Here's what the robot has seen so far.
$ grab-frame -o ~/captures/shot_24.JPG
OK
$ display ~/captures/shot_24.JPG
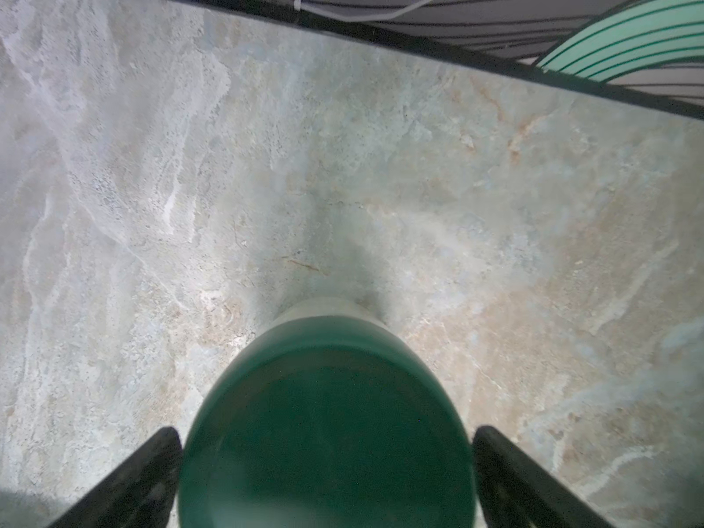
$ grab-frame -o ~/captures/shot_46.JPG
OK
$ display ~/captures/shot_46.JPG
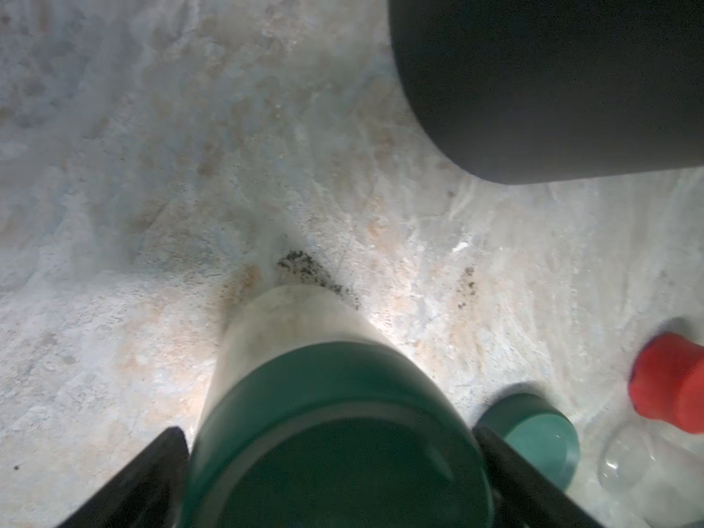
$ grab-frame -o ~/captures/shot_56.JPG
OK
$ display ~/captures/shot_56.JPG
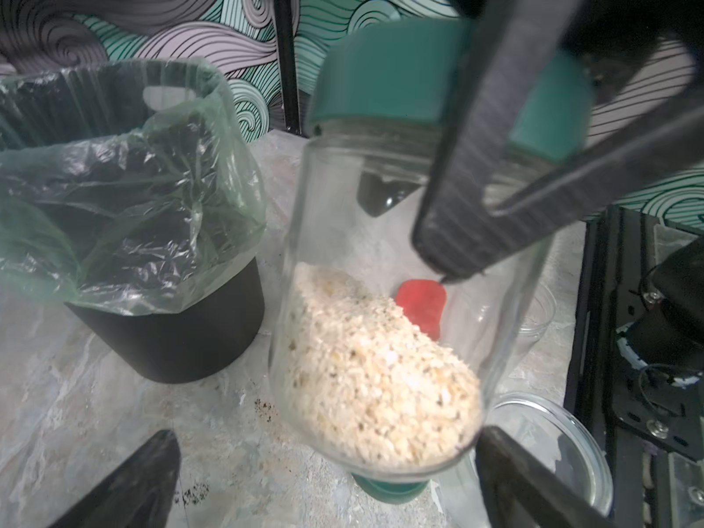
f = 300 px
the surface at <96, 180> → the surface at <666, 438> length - 19.4in
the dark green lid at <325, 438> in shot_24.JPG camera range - 3.0in
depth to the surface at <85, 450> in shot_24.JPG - 6.8in
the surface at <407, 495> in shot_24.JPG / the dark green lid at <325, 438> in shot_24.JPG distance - 1.0in
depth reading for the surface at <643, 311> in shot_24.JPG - 8.0in
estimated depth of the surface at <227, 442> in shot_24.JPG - 2.9in
